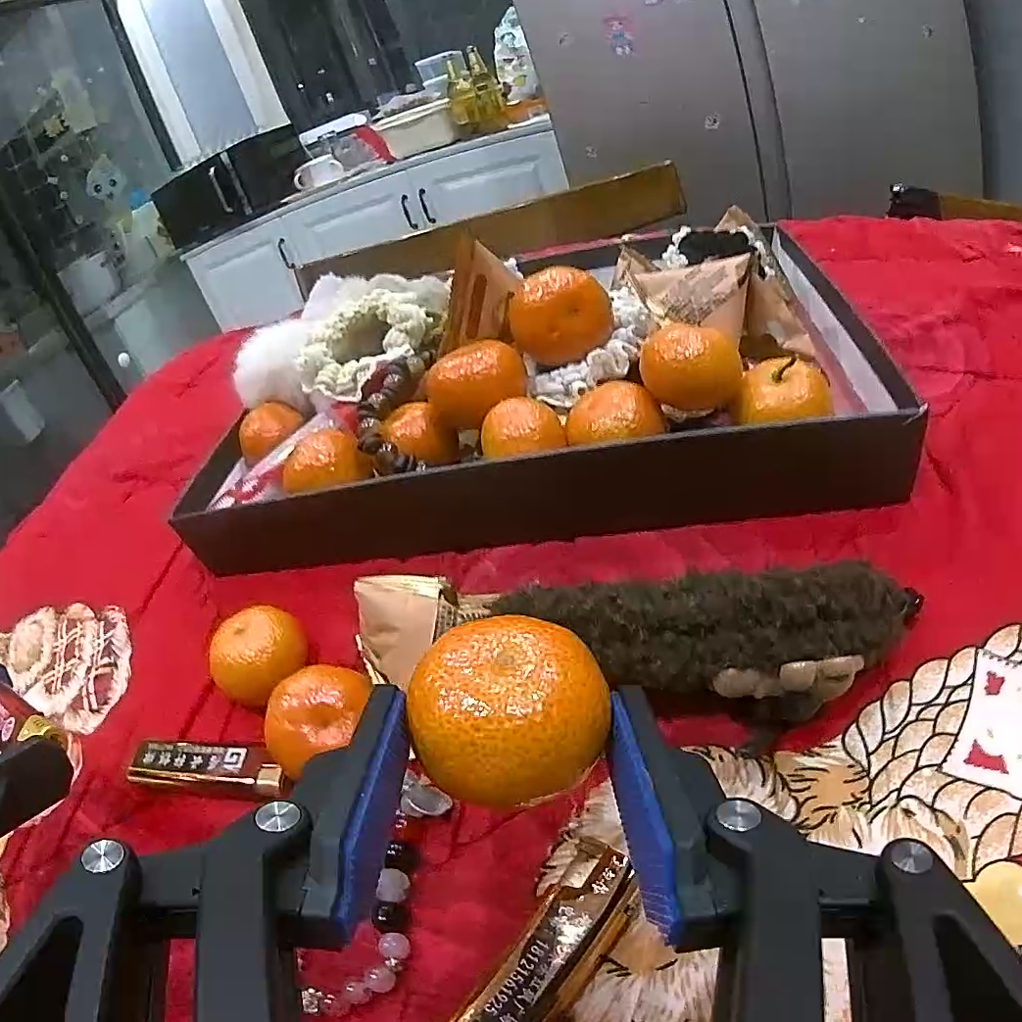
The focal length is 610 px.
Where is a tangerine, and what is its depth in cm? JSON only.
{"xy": [509, 710], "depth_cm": 10.1}
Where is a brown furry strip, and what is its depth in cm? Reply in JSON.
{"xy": [714, 617], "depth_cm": 14.1}
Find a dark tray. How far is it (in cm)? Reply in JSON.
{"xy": [558, 495], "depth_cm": 20.6}
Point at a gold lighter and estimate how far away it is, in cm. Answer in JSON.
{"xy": [538, 990], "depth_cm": 10.9}
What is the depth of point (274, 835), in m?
0.071
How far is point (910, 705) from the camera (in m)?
0.134
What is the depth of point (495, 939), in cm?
12.8
